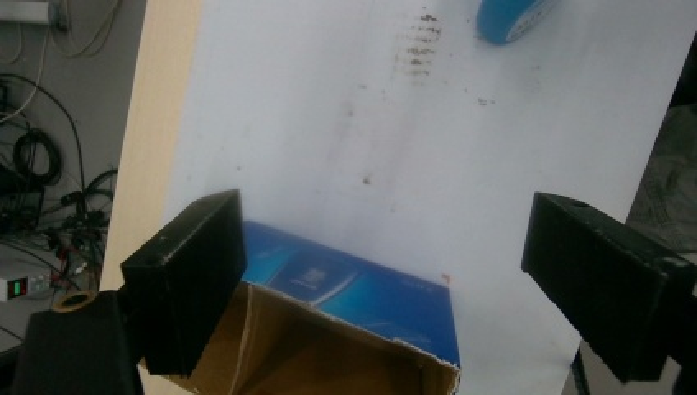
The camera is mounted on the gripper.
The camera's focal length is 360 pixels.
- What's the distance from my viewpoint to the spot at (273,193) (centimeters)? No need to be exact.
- Around 42 cm
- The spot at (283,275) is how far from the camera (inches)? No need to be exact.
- Around 11 in
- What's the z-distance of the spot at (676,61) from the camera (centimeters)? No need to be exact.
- Around 32 cm
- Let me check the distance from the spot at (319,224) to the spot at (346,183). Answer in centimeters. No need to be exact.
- Around 6 cm
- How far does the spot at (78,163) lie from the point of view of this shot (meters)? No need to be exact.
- Around 1.29 m
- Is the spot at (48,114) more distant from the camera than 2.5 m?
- No
